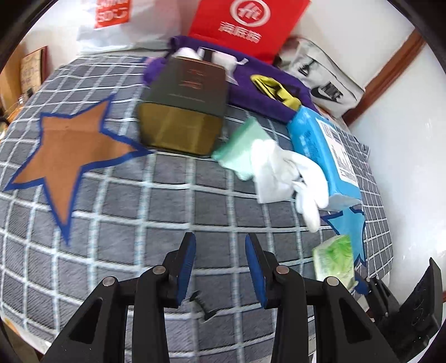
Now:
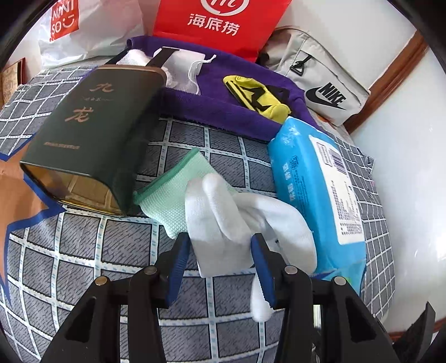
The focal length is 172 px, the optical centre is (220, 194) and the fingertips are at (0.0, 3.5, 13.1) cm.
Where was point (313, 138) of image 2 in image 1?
[318, 120]
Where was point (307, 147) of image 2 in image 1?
[316, 125]
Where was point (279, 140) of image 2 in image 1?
[295, 121]
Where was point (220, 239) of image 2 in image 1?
[272, 180]
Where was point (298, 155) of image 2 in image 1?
[310, 130]
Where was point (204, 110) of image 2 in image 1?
[249, 98]
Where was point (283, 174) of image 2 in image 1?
[300, 142]
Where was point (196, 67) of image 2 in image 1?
[233, 67]
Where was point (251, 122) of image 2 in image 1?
[277, 108]
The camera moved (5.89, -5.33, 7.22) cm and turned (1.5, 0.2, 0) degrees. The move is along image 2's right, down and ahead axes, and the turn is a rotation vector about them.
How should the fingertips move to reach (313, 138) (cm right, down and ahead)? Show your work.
In image 1: (318, 120)
Lens distortion: too large to triangulate
Depth ≈ 15.6 cm
Right of the camera ≈ 9.8 cm
Down from the camera ≈ -5.8 cm
Offset = (right, down, depth) − fingertips = (9.8, -5.8, 15.6) − (0.0, 3.5, 13.1) = (9.8, -9.3, 2.5) cm
Would closing now pinch that exact spot? no
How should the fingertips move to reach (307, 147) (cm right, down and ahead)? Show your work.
In image 1: (316, 125)
Lens distortion: too large to triangulate
Depth ≈ 14.5 cm
Right of the camera ≈ 8.4 cm
Down from the camera ≈ -4.5 cm
Offset = (right, down, depth) − fingertips = (8.4, -4.5, 14.5) − (0.0, 3.5, 13.1) = (8.4, -8.0, 1.4) cm
Would closing now pinch that exact spot? no
